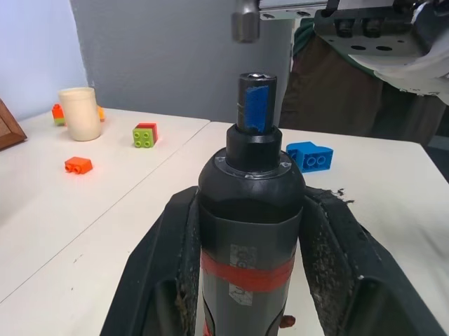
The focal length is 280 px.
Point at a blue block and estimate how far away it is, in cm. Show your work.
Pixel: (312, 157)
Endpoints: (310, 142), (310, 171)
Apparent size = 171 - 142 = 29 px
Physical size ~ 4.4 cm
Depth = focal length * physical size / apparent size = 280 * 4.4 / 29 = 42.5 cm
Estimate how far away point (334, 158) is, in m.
0.443
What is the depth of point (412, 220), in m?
0.304
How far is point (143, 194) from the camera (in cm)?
35.3
